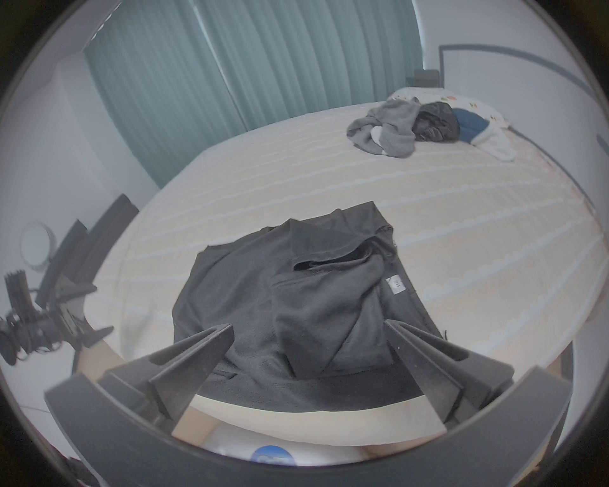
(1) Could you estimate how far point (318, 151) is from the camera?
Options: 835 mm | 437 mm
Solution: 437 mm
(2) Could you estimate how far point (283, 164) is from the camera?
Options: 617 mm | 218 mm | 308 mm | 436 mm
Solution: 436 mm
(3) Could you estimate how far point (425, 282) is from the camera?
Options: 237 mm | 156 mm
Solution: 156 mm
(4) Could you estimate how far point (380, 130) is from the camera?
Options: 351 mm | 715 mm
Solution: 351 mm
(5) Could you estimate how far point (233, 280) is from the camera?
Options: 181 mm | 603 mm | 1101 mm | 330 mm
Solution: 181 mm
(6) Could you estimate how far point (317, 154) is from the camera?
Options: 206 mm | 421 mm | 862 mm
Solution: 421 mm
